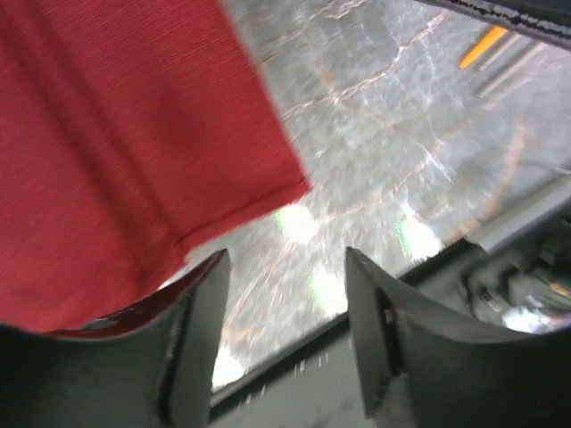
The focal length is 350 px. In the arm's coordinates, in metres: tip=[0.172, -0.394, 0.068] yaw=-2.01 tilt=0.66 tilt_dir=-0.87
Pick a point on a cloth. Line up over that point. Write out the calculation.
Cloth: at (144, 143)
Where the gripper would land: (255, 218)
Error right in the picture: about -0.054 m
Error up in the picture: about 0.047 m
Picture right, in the arm's axes = (cos(yaw), sin(yaw)) = (cos(-2.01), sin(-2.01)) = (-0.425, -0.905)
Picture up, in the arm's axes = (-sin(yaw), cos(yaw)) = (0.905, -0.425)
Move = error right * picture right + error up * picture up = -0.054 * (-0.425, -0.905) + 0.047 * (0.905, -0.425) = (0.065, 0.029) m
Goal = tip + move = (0.172, -0.394) + (0.065, 0.029) = (0.237, -0.365) m
Length of the move = sqrt(0.065^2 + 0.029^2) = 0.071 m
Already lined up (within 0.02 m)? 0.071 >= 0.02, so no
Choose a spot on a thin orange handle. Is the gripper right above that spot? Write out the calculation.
Thin orange handle: at (494, 35)
Where the gripper would land: (255, 218)
Error right in the picture: about 0.157 m
Error up in the picture: about 0.107 m
Picture right, in the arm's axes = (cos(yaw), sin(yaw)) = (cos(-2.01), sin(-2.01)) = (-0.425, -0.905)
Picture up, in the arm's axes = (-sin(yaw), cos(yaw)) = (0.905, -0.425)
Move = error right * picture right + error up * picture up = 0.157 * (-0.425, -0.905) + 0.107 * (0.905, -0.425) = (0.030, -0.188) m
Goal = tip + move = (0.172, -0.394) + (0.030, -0.188) = (0.202, -0.582) m
Length of the move = sqrt(0.030^2 + (-0.188)^2) = 0.190 m
Lined up (within 0.02 m)? 0.190 >= 0.02, so no
